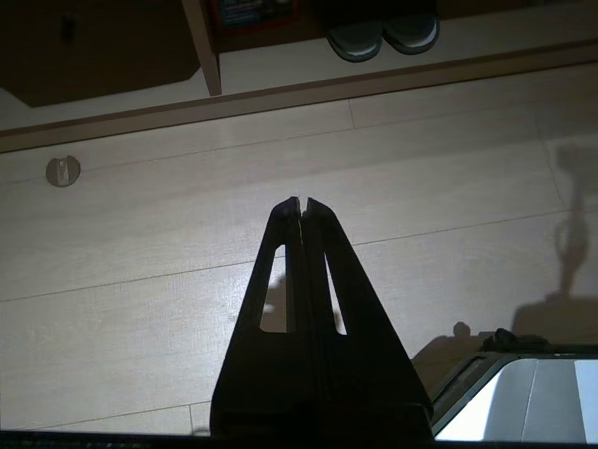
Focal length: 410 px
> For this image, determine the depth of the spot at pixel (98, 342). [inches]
Approx. 23.9in
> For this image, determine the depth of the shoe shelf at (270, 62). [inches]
Approx. 25.0in
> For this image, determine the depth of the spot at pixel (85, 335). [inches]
Approx. 24.0in
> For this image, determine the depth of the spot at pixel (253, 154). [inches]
Approx. 26.8in
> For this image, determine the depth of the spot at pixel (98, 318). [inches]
Approx. 24.2in
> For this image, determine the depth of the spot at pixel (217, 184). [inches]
Approx. 26.3in
